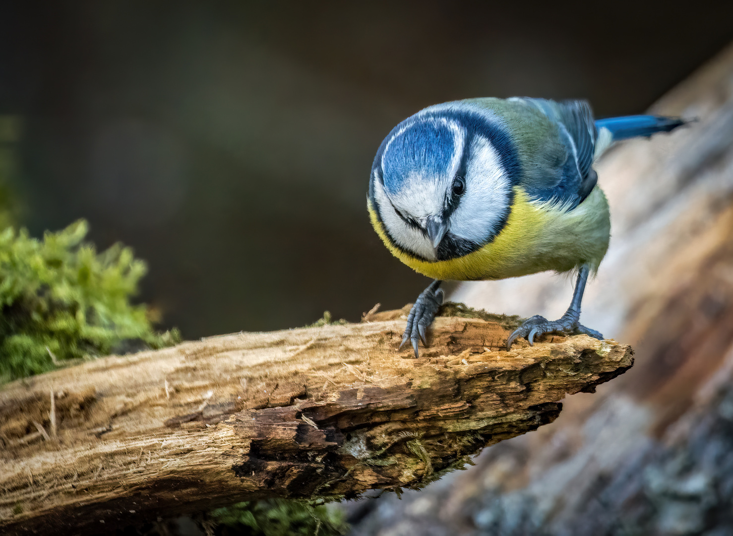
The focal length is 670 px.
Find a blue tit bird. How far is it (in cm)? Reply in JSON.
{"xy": [497, 196], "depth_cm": 15.1}
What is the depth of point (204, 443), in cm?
13.1
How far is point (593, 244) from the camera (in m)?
0.166
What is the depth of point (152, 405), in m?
0.145
